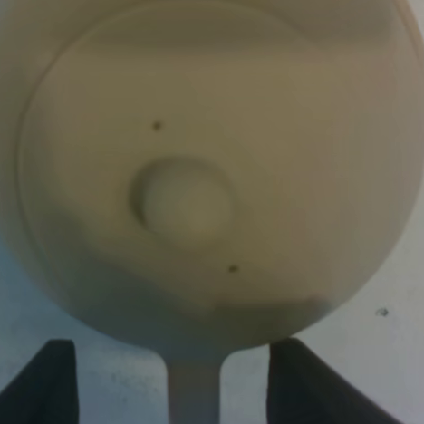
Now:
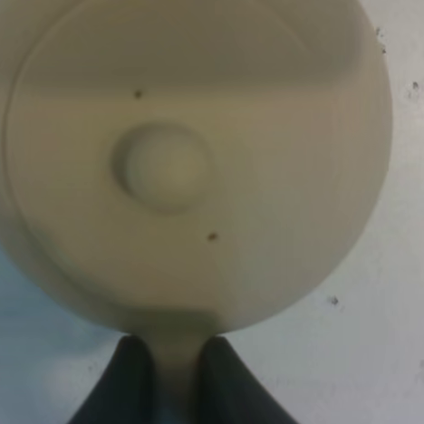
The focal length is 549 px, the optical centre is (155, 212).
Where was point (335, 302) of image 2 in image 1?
[385, 313]
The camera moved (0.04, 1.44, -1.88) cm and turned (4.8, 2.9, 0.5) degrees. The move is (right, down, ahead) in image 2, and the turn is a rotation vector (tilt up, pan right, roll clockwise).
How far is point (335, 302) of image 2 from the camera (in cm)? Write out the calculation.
Match in image 1: (385, 313)
Lens distortion: small
Without the rotation = (385, 313) rotated by (-4.8, -2.9, -0.5) degrees = (358, 357)
Disparity in y = 357 - 302 = 55 px
Pixels from centre = 357 - 212 = 145 px
Depth = (focal length * move down - pixels from centre * move ahead) / disparity = (549 * 1.44 - 145 * (-1.88)) / 55 = (790.56 - (-272.6)) / 55 = 1063.16 / 55 = 19.3 cm
